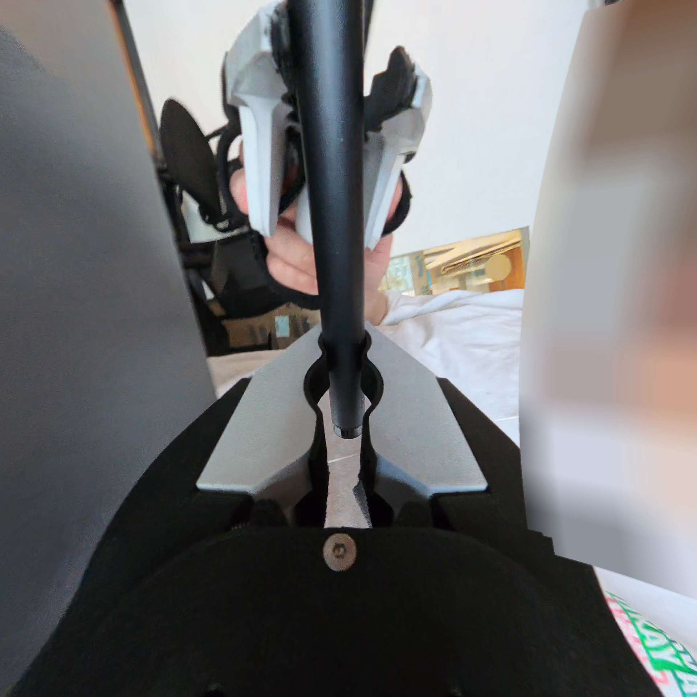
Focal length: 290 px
Operator: Distance of point <143, 115> from the lens?
Robot: ~1.92 metres
Operator: Let me know the depth of point <216, 107>.
Robot: ~1.95 metres
Operator: What's the z-distance of point <274, 327> from the camera?
Robot: ~2.20 metres
Operator: From this vantage point, how far off is point <504, 631>?
Robot: ~0.04 metres
Operator: What depth would a depth sensor at the camera report for point <373, 193>?
Robot: ~0.12 metres
Operator: Along the viewing direction, how far away is point <496, 198>?
Robot: ~1.94 metres
Operator: how far away is point <208, 379> from the camera in this shot
Robot: ~0.16 metres
